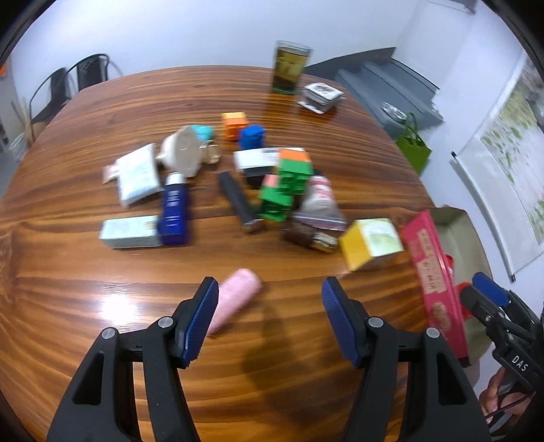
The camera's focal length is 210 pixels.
When the surface at x=340, y=70 and the surface at x=383, y=249 are compared by distance to the camera, the closer is the surface at x=383, y=249.
The camera depth at the surface at x=308, y=338 is 0.179m.
In terms of distance to the camera, between the surface at x=205, y=366 and the surface at x=310, y=261 the larger belongs to the surface at x=310, y=261.
Of the surface at x=181, y=311 and the surface at x=345, y=148, the shallower in depth is the surface at x=181, y=311.
